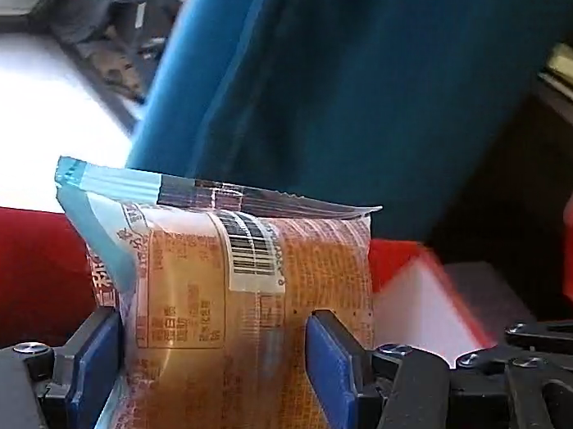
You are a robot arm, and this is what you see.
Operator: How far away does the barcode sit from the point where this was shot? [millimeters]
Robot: 157 millimeters
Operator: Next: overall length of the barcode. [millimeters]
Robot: 22 millimeters
